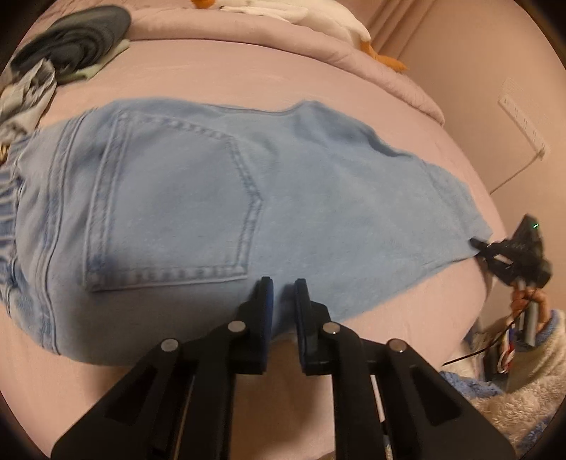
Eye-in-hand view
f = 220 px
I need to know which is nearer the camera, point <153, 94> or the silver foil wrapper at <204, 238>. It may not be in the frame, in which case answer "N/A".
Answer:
N/A
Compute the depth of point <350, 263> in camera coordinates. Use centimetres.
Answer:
The camera is 13.5 centimetres from point <350, 263>.
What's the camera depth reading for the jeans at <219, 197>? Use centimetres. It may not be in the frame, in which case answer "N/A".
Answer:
Depth: 11.7 centimetres.
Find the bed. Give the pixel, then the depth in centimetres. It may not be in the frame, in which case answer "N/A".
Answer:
<219, 78>, 21.5 centimetres
